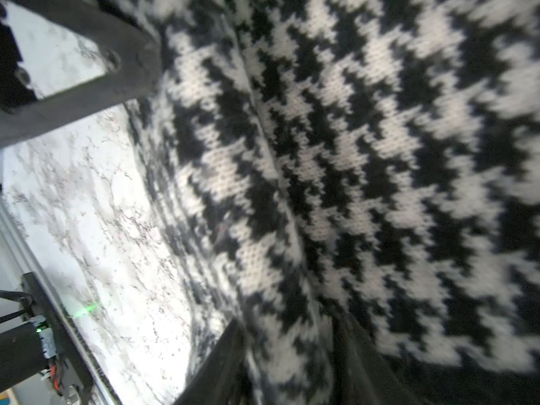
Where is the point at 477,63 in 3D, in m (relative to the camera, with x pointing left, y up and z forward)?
(-0.070, 0.043, 0.070)

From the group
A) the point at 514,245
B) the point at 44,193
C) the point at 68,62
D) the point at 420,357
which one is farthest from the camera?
the point at 44,193

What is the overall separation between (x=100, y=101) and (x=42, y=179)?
1.108ft

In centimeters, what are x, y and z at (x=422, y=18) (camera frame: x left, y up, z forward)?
(-5.4, 6.1, 7.6)

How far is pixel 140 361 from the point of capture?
0.235 meters

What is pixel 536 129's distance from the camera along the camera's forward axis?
6.5cm

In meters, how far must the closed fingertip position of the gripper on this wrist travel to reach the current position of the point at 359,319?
0.037

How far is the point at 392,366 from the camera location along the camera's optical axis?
99 millimetres

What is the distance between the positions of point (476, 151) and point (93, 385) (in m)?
0.427

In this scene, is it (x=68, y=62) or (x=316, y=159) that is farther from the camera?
(x=68, y=62)

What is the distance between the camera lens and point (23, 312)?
1.094ft

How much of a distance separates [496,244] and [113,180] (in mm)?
276

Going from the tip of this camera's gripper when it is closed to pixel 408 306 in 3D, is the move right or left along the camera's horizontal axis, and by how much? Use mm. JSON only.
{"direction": "right", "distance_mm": 51}

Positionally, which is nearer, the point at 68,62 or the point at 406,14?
the point at 406,14

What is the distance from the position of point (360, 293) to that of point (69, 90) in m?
0.133

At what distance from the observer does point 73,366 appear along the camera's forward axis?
0.966ft

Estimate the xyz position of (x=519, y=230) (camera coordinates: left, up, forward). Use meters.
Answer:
(-0.085, -0.009, 0.070)

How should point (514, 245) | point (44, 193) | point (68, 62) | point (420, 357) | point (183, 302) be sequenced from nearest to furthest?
point (514, 245) → point (420, 357) → point (183, 302) → point (68, 62) → point (44, 193)

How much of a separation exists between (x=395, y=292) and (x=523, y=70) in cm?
8.5

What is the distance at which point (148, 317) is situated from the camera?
0.219 m

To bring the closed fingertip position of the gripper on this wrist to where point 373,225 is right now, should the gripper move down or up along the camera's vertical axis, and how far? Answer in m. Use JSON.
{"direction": "up", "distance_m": 0.041}

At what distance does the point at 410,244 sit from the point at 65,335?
1.384 ft

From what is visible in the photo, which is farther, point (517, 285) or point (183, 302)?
point (183, 302)

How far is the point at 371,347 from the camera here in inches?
2.93

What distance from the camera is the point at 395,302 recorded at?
95 millimetres

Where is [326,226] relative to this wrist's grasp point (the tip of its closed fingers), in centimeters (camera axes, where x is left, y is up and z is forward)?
(-2.0, 3.9, 1.2)

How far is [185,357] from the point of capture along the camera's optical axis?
196 millimetres
